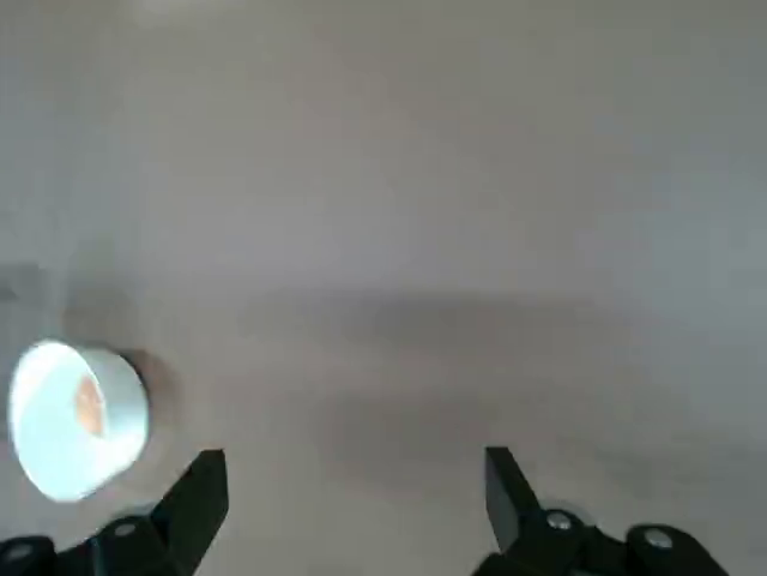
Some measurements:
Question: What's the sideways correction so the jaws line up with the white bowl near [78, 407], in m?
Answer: 0.256m to the left, roughly.

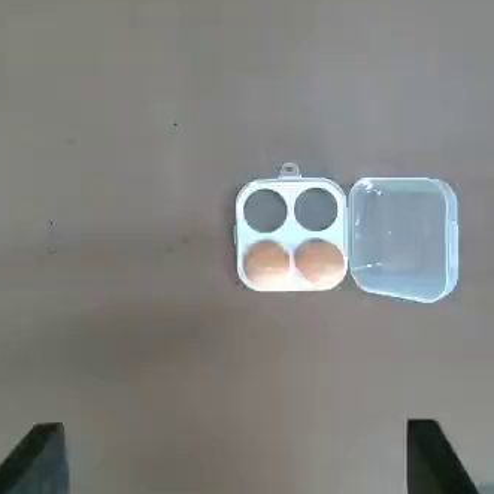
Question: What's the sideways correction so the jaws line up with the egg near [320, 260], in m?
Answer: 0.049m to the right, roughly.

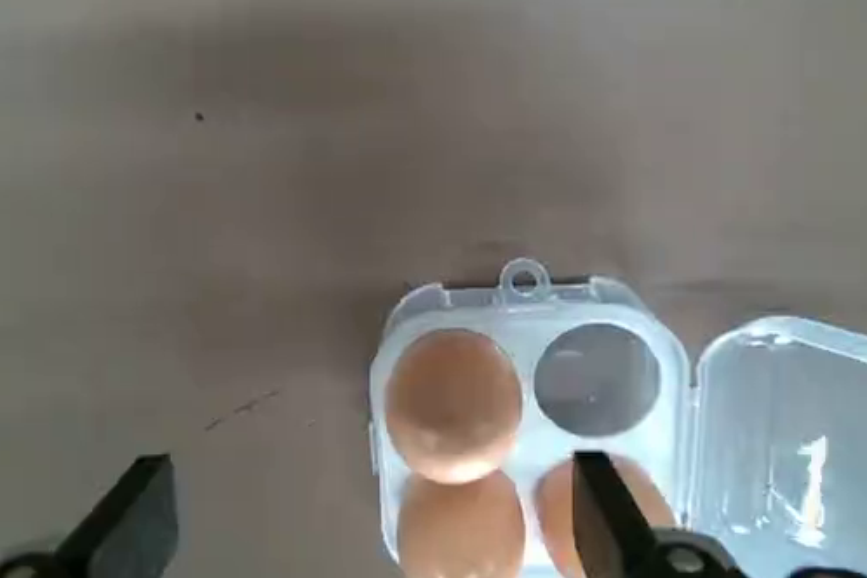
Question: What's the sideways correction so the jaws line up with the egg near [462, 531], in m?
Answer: 0.023m to the right, roughly.

